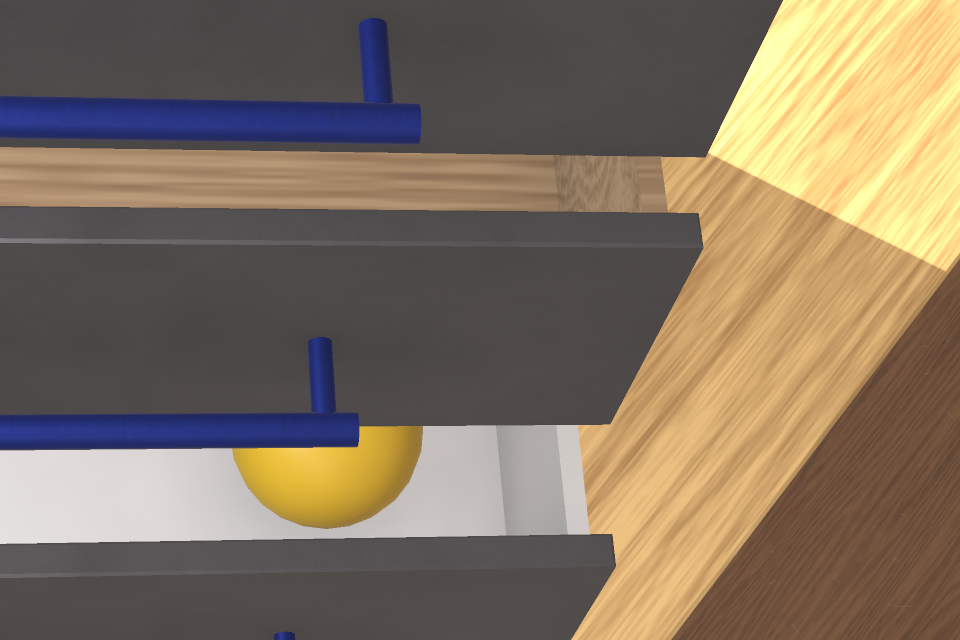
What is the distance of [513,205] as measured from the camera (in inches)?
33.23

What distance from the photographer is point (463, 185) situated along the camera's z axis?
2.770 ft

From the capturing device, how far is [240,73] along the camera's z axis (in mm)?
634

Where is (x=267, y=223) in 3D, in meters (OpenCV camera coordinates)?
(-0.062, -0.028, 0.676)

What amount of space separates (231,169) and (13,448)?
16.8 centimetres

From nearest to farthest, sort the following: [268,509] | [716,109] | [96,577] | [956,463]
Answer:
1. [716,109]
2. [96,577]
3. [268,509]
4. [956,463]

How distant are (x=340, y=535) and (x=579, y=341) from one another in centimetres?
21.6

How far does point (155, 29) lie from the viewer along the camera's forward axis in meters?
0.611

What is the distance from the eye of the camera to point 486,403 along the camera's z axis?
2.583 feet

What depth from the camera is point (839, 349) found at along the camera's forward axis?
3.897 feet

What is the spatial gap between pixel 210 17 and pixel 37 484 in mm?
357

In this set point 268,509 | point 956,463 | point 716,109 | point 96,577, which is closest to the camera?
point 716,109

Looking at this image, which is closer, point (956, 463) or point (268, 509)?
point (268, 509)

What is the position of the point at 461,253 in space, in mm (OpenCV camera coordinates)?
(-5, -20, 688)

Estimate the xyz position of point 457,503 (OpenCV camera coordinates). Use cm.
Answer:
(-0.9, 7.4, 94.5)

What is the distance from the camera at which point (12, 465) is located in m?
0.920

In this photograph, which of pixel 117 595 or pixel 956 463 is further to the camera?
pixel 956 463

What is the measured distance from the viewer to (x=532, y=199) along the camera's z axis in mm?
847

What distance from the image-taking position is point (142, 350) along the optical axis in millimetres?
729

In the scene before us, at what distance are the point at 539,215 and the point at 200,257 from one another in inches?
3.97

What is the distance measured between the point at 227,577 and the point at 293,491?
10.4 centimetres

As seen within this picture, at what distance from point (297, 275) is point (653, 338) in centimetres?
12.7
